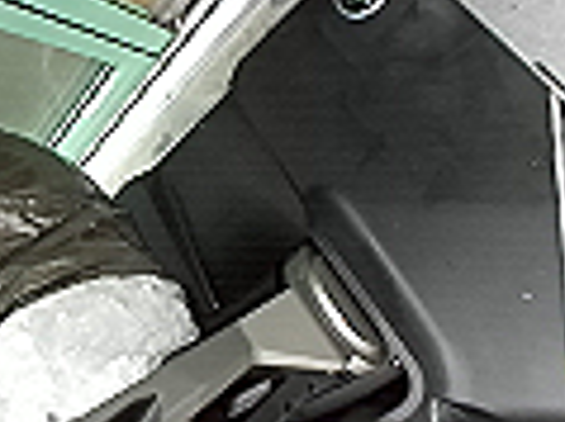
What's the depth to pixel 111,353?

About 269 mm

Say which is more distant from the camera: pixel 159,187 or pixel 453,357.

Pixel 159,187

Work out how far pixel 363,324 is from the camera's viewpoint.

About 376 mm

